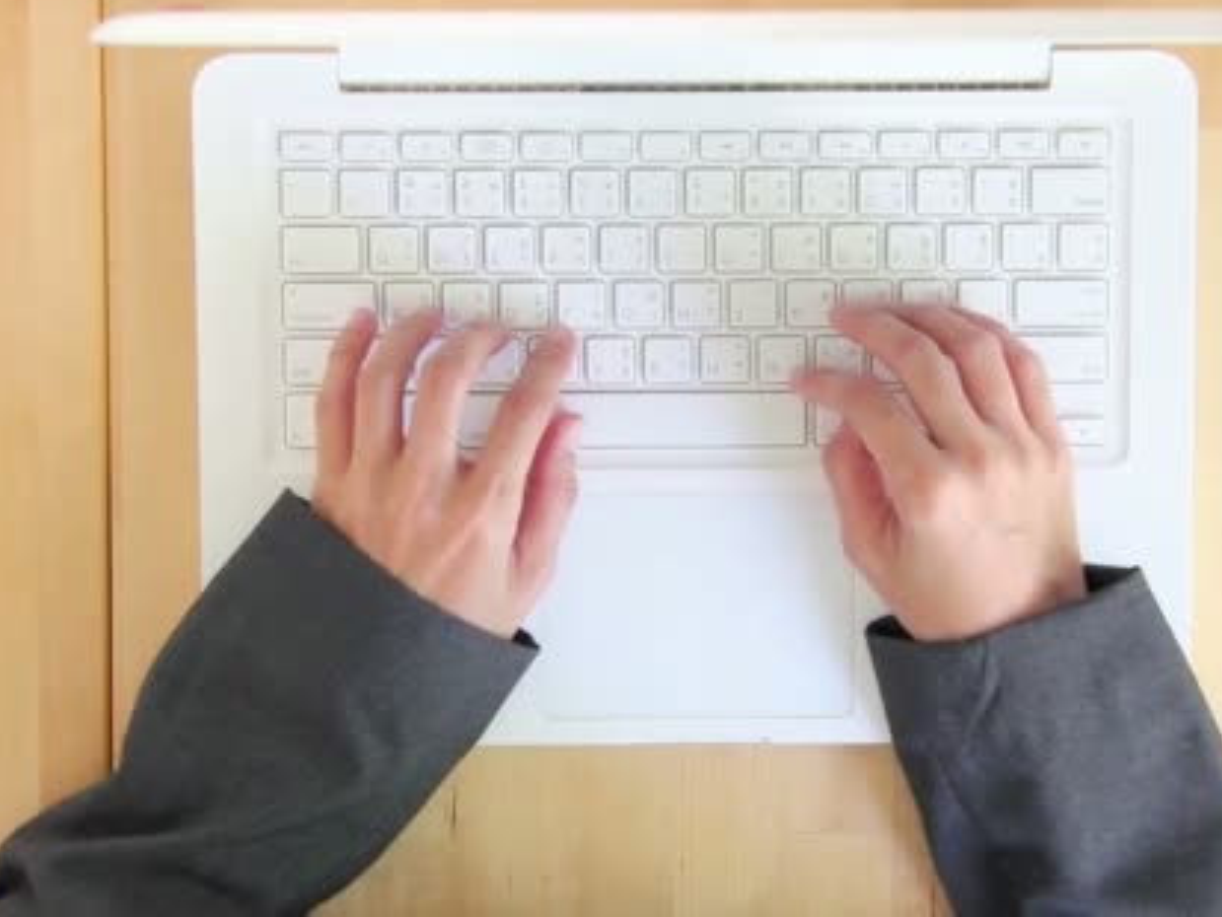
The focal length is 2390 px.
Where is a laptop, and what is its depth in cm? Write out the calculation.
Location: (699, 294)
Opposite edges: (202, 267), (1187, 320)
Span in pixels = √((1187 - 202)² + (320 - 267)²) = 986 px
True span ≈ 32.5 cm
Distance = focal length × true span / span in pixels = 2390 × 32.5 / 986 = 78.8 cm
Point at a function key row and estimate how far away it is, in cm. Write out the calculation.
Location: (699, 146)
Opposite edges: (279, 146), (1108, 146)
Span in pixels = 1108 - 279 = 829 px
True span ≈ 27.2 cm
Distance = focal length × true span / span in pixels = 2390 × 27.2 / 829 = 78.4 cm
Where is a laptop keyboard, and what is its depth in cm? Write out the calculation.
Location: (702, 261)
Opposite edges: (282, 255), (1116, 261)
Span in pixels = √((1116 - 282)² + (261 - 255)²) = 834 px
True span ≈ 27.4 cm
Distance = focal length × true span / span in pixels = 2390 × 27.4 / 834 = 78.5 cm
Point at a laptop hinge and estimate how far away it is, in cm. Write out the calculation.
Location: (693, 66)
Opposite edges: (338, 66), (1048, 66)
Span in pixels = 1048 - 338 = 710 px
True span ≈ 23.3 cm
Distance = focal length × true span / span in pixels = 2390 × 23.3 / 710 = 78.4 cm
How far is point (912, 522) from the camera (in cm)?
77.0
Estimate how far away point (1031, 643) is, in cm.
77.4
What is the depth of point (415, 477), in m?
0.776
